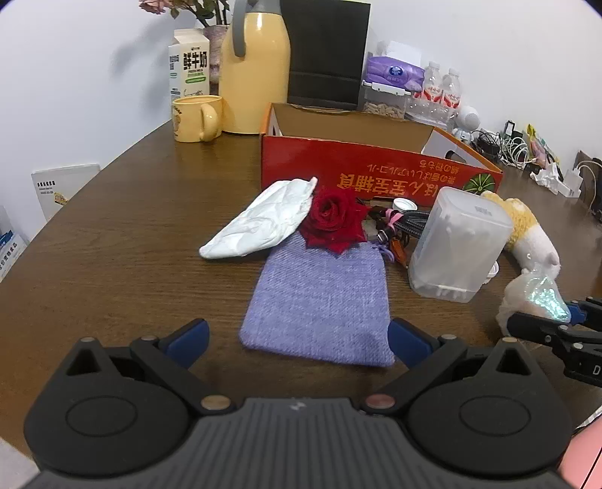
gripper aperture needed for the purple cloth pouch? I need it in centimetres.
~9.8 centimeters.
distance the purple cloth pouch seen at (x=319, y=300) and the crumpled white wrapper seen at (x=263, y=225)
I need it in centimetres.
~6.8 centimeters.
Please report the distance between the lens and the crumpled white wrapper. I need it in centimetres.
~20.6 centimeters.
Would you say the purple cloth pouch or the yellow thermos is farther from the camera?
The yellow thermos.
